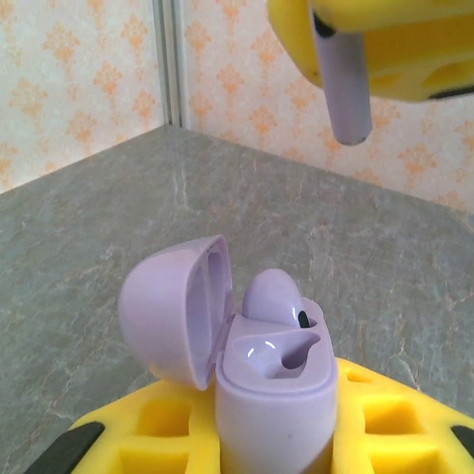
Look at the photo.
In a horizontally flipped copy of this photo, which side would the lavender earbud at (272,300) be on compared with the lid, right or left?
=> left
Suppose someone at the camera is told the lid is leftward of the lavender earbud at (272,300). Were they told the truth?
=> yes
